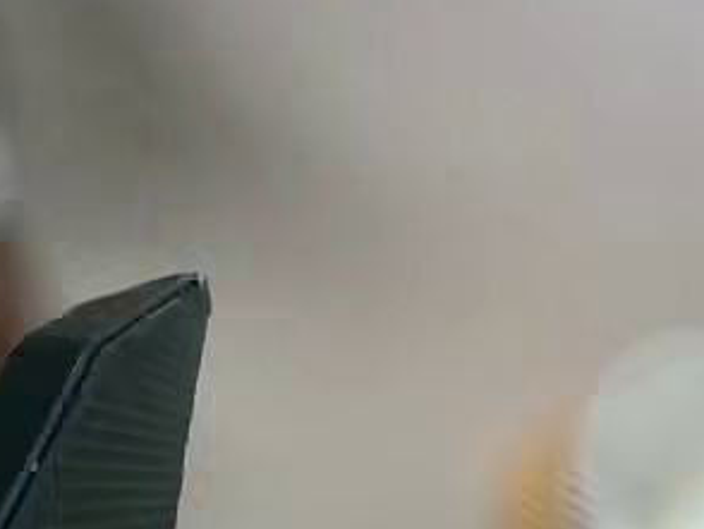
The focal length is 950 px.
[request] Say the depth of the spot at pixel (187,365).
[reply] 99 mm
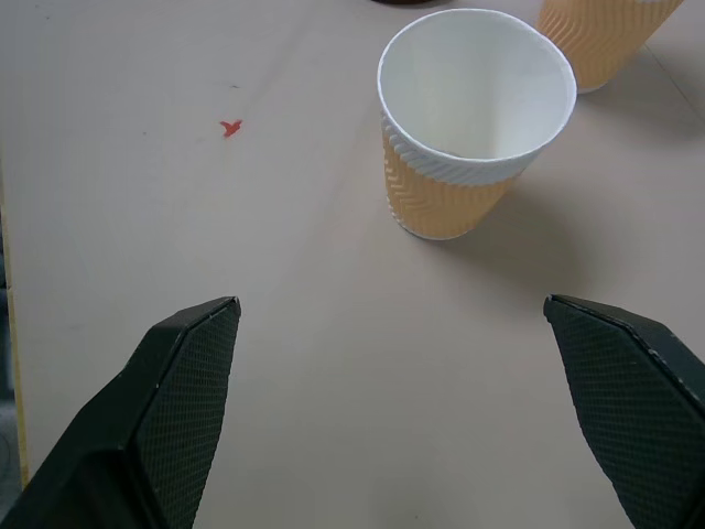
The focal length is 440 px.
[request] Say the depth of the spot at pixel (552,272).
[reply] 225 mm
